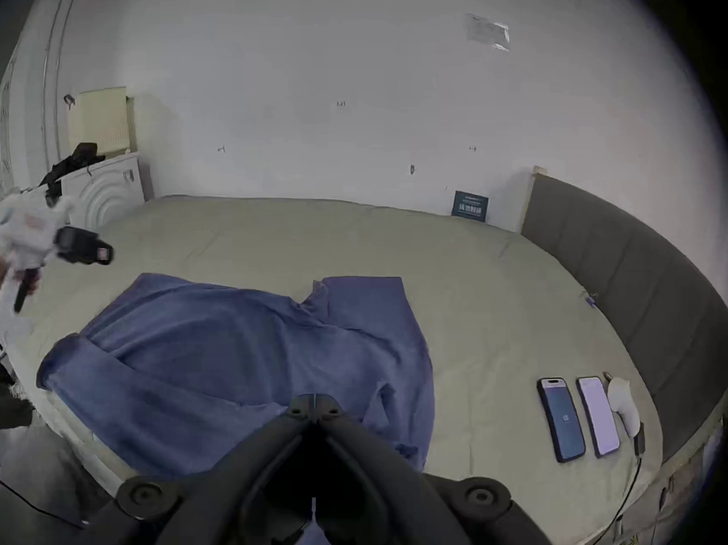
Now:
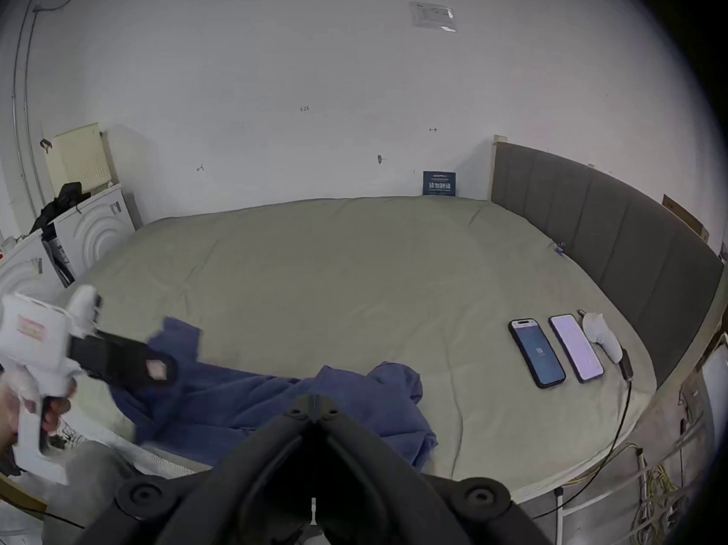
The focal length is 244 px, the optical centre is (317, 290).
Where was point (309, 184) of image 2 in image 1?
[333, 184]
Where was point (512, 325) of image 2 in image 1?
[541, 383]
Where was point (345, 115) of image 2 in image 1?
[383, 117]
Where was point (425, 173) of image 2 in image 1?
[458, 193]
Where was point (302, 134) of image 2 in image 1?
[335, 130]
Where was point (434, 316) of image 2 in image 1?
[458, 359]
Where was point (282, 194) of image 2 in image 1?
[303, 189]
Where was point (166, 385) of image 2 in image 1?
moved
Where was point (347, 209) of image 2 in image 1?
[371, 216]
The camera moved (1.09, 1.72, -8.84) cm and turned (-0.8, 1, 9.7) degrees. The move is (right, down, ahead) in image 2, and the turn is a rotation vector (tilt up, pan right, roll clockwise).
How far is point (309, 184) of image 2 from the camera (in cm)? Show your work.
Match in image 1: (333, 184)
Lens distortion: small
Corrected for the turn = (333, 184) rotated by (0.8, -1, -9.7) degrees = (310, 179)
Parallax in y = 179 − 184 = -5 px, too small to triangulate
Depth ≈ 117.9 cm
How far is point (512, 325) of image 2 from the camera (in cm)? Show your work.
Match in image 1: (541, 383)
Lens distortion: too large to triangulate
Depth ≈ 36.4 cm
